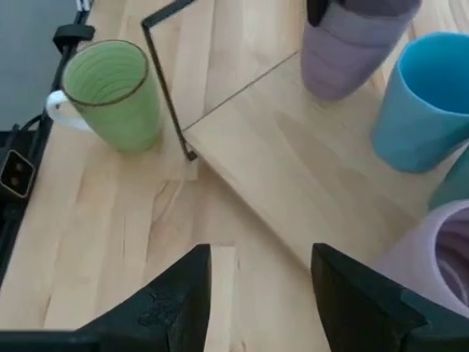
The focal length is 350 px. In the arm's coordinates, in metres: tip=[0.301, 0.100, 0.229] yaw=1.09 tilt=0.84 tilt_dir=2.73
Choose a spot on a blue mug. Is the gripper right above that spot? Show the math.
Blue mug: at (454, 80)
Going straight down, the gripper lands at: (264, 337)
Gap right in the image ≈ 0.182 m
Gap up in the image ≈ 0.207 m
Image right, in the arm's axes = (cos(yaw), sin(yaw)) = (cos(1.09), sin(1.09)) = (0.462, 0.887)
Image up, in the arm's axes = (-sin(yaw), cos(yaw)) = (-0.887, 0.462)
Move = gap right × image right + gap up × image up = 0.182 × (0.462, 0.887) + 0.207 × (-0.887, 0.462) = (-0.100, 0.257) m
New position = tip + move = (0.301, 0.100) + (-0.100, 0.257) = (0.201, 0.357) m
Distance to move = √((-0.100)² + 0.257²) = 0.276 m
Lined up (within 0.02 m)? 0.276 ≥ 0.02, so no
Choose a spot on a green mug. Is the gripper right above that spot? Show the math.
Green mug: at (123, 81)
Going straight down, the gripper lands at: (264, 337)
Gap right in the image ≈ -0.145 m
Gap up in the image ≈ 0.258 m
Image right, in the arm's axes = (cos(yaw), sin(yaw)) = (cos(1.09), sin(1.09)) = (0.462, 0.887)
Image up, in the arm's axes = (-sin(yaw), cos(yaw)) = (-0.887, 0.462)
Move = gap right × image right + gap up × image up = -0.145 × (0.462, 0.887) + 0.258 × (-0.887, 0.462) = (-0.296, -0.009) m
New position = tip + move = (0.301, 0.100) + (-0.296, -0.009) = (0.005, 0.091) m
Distance to move = √((-0.296)² + (-0.009)²) = 0.296 m
Lined up (within 0.02 m)? 0.296 ≥ 0.02, so no
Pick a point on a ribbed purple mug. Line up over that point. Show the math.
Ribbed purple mug: at (348, 43)
Going straight down, the gripper lands at: (264, 337)
Gap right in the image ≈ 0.080 m
Gap up in the image ≈ 0.213 m
Image right, in the arm's axes = (cos(yaw), sin(yaw)) = (cos(1.09), sin(1.09)) = (0.462, 0.887)
Image up, in the arm's axes = (-sin(yaw), cos(yaw)) = (-0.887, 0.462)
Move = gap right × image right + gap up × image up = 0.080 × (0.462, 0.887) + 0.213 × (-0.887, 0.462) = (-0.152, 0.169) m
New position = tip + move = (0.301, 0.100) + (-0.152, 0.169) = (0.149, 0.269) m
Distance to move = √((-0.152)² + 0.169²) = 0.227 m
Lined up before the move (within 0.02 m)? 0.227 ≥ 0.02, so no
